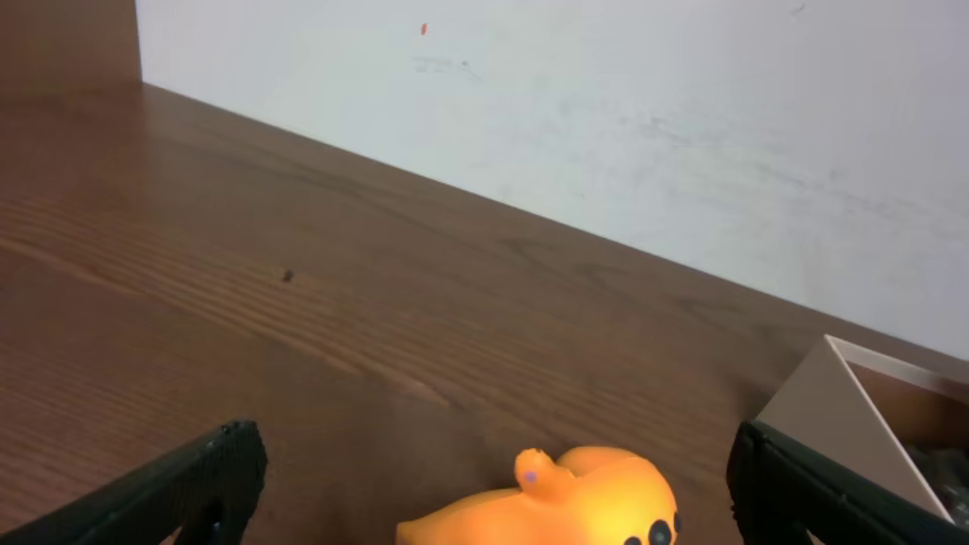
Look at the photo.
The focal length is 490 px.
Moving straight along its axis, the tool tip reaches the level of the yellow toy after 3 inches.
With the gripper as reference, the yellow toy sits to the right.
